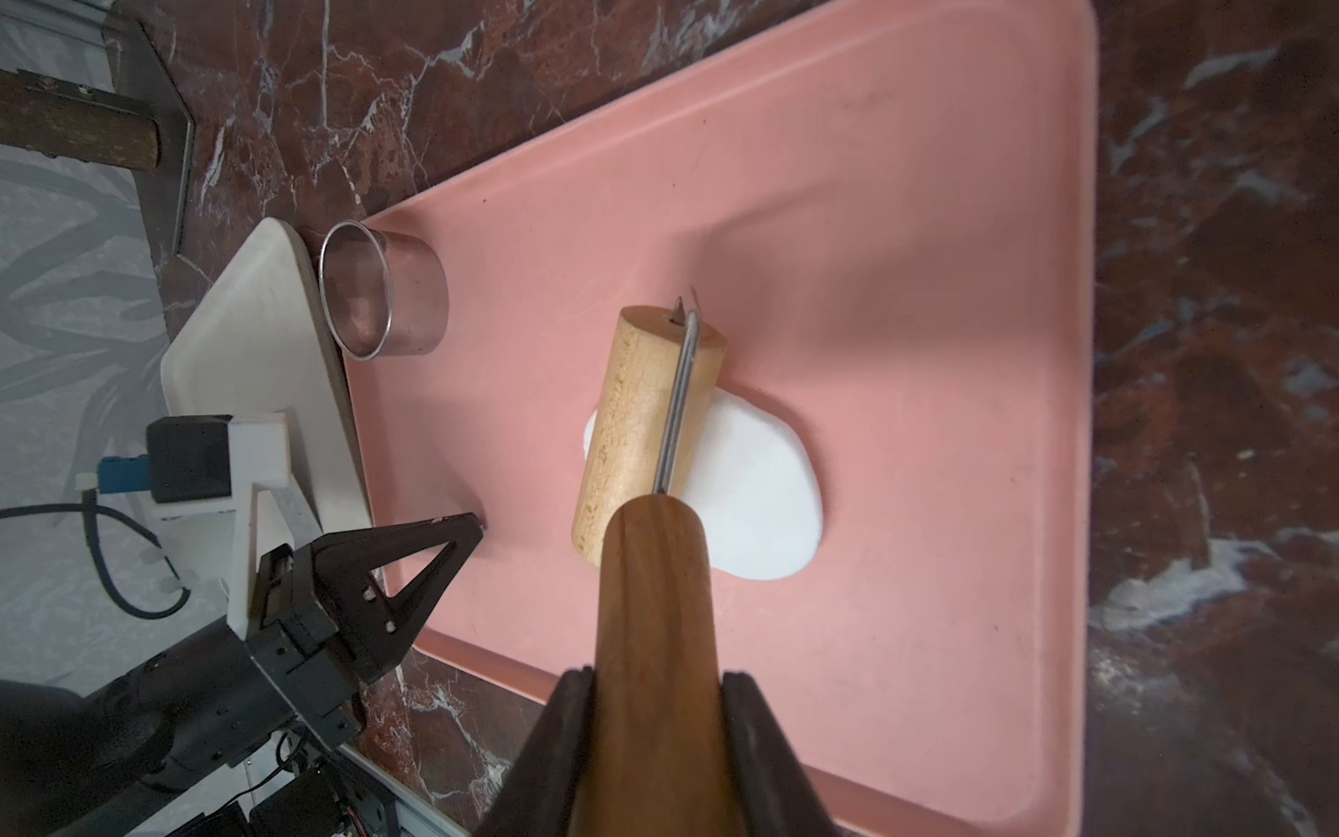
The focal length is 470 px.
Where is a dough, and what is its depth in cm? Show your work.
Position in the image: (750, 489)
Edge pixels: (733, 574), (781, 419)
Size in pixels = sqrt((781 - 733)^2 + (574 - 419)^2) = 162 px
True size ≈ 6.6 cm
Depth = focal length * true size / size in pixels = 470 * 6.6 / 162 = 19.1 cm
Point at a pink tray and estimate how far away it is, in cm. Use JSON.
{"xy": [853, 176], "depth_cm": 15.7}
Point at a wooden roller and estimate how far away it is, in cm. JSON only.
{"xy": [648, 338], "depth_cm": 15.1}
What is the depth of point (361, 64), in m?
0.285
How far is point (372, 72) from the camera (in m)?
0.280
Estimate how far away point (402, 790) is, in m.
0.412
